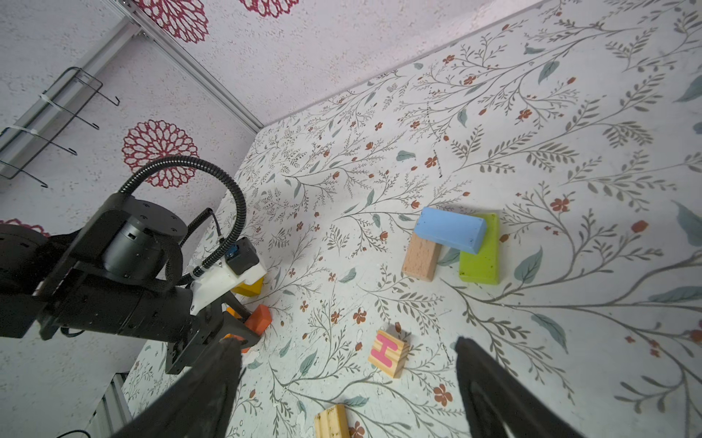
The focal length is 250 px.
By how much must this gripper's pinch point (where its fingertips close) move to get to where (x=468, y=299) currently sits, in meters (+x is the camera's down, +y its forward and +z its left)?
(0.023, 0.128, -0.110)

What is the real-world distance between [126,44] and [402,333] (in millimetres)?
868

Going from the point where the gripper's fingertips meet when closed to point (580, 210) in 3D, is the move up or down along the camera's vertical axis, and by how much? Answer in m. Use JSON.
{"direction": "up", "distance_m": 0.053}

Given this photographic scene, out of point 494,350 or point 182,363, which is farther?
point 182,363

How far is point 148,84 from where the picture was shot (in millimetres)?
641

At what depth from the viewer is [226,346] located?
8.6 cm

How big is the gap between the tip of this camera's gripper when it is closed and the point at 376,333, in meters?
0.180

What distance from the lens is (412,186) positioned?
1.054 feet

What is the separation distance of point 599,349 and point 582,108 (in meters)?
0.208

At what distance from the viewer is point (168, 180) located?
0.674 m

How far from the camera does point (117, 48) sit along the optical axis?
1.873 feet

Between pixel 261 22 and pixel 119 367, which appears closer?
pixel 261 22

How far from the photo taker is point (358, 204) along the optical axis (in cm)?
36.5

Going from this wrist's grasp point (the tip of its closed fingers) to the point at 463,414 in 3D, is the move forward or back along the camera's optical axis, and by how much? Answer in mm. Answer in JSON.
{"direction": "forward", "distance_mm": 94}

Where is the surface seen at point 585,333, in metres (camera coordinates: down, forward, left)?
(0.079, 0.171, -0.165)

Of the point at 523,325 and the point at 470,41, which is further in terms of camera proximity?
the point at 470,41

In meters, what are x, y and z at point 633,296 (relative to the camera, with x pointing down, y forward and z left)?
(0.053, 0.166, -0.193)

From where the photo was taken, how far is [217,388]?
79mm

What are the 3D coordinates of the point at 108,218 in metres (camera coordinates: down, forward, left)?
(0.004, 0.217, 0.213)

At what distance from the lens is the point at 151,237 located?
0.234 meters

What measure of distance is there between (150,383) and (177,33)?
2.518 feet

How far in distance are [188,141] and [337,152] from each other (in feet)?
1.690

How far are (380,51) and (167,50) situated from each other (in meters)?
0.580

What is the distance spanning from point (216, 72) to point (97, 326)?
2.286 feet

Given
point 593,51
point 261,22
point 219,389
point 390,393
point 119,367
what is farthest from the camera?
point 119,367

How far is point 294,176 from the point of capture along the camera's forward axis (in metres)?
0.518

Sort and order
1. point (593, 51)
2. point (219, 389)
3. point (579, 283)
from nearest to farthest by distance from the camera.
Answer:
point (219, 389) < point (579, 283) < point (593, 51)
